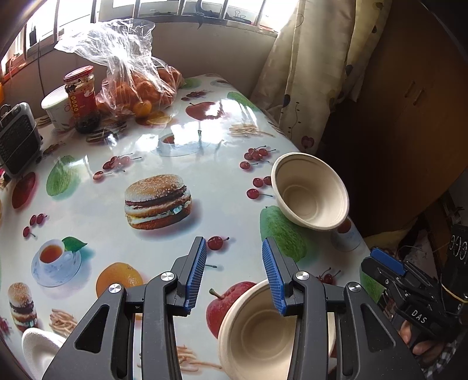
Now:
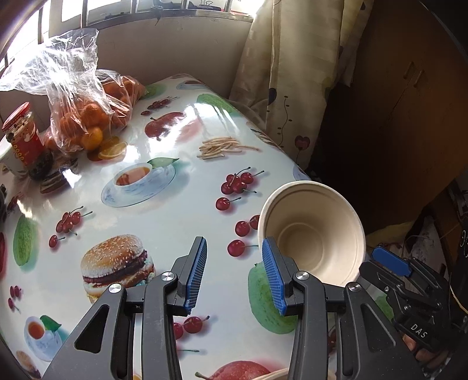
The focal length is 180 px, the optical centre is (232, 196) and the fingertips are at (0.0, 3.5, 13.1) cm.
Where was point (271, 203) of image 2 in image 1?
[278, 165]
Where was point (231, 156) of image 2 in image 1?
[252, 137]
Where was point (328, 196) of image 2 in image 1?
[320, 166]
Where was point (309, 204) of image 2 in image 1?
[306, 171]
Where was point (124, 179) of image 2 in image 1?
[170, 139]
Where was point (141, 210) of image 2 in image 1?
[183, 160]
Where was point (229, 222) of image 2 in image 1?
[248, 177]
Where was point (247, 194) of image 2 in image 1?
[262, 162]
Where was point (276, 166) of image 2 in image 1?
[285, 148]
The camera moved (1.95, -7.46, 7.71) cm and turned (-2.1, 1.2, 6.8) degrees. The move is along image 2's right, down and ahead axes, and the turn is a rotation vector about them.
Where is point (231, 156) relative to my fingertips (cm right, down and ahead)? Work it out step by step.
In image 1: (252, 137)
Lens distortion: too large to triangulate
Depth by eye ≈ 26.4 cm
Right of the camera = (x - centre x) * depth / focal length = (231 - 232) * 26.4 / 180 = -0.1 cm
Down from the camera = (y - centre y) * depth / focal length = (156 - 196) * 26.4 / 180 = -5.9 cm
From the fingertips = (right, down, depth) - fingertips = (-0.1, -5.9, 26.4) - (0.0, 3.5, 13.1) = (-0.1, -9.4, 13.3) cm
Between the fingers? no
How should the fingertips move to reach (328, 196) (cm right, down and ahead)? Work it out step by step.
In image 1: (320, 166)
Lens distortion: too large to triangulate
Depth by eye ≈ 19.2 cm
Right of the camera ≈ 11.3 cm
Down from the camera ≈ 0.0 cm
From the fingertips = (right, down, depth) - fingertips = (11.3, 0.0, 19.2) - (0.0, 3.5, 13.1) = (11.3, -3.5, 6.1) cm
Between the fingers? no
